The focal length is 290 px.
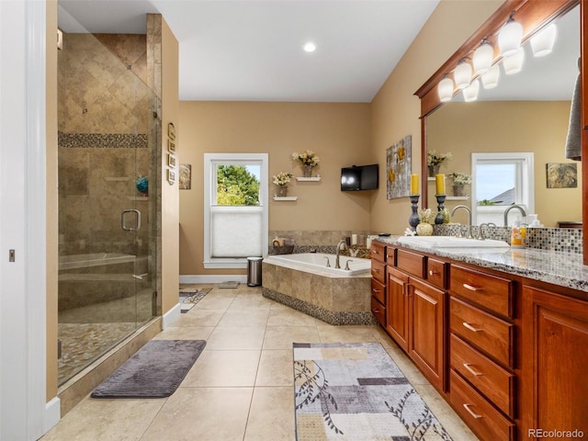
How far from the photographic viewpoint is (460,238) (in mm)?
2111

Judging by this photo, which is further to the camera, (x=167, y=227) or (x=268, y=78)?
(x=268, y=78)

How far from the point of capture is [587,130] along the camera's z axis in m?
1.22

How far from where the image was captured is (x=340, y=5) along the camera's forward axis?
106 inches

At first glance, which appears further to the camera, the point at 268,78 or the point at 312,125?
the point at 312,125

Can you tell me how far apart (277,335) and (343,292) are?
791 millimetres

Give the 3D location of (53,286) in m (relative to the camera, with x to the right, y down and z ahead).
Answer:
(-1.28, 0.35, 1.56)

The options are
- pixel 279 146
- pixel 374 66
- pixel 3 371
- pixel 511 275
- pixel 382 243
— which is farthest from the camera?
pixel 279 146

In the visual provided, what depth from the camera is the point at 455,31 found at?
7.93ft

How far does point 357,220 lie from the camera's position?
4.94m

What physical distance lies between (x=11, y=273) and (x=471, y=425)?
7.53ft

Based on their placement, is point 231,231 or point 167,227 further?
point 231,231

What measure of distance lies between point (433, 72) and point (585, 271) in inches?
95.5

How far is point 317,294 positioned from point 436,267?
165 centimetres

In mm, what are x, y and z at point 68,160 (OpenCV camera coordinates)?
(-1800, -480, 2342)

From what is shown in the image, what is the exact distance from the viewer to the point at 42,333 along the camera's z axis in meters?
1.46

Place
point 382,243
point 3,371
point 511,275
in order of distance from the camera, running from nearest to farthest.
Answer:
point 511,275, point 3,371, point 382,243

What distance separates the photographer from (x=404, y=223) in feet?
11.5

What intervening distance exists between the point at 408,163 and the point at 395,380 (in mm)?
2281

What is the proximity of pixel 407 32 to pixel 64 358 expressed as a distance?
408cm

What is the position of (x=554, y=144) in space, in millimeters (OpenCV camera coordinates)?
(1324, -385, 1491)

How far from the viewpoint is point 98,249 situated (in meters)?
2.74

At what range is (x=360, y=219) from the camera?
16.2ft
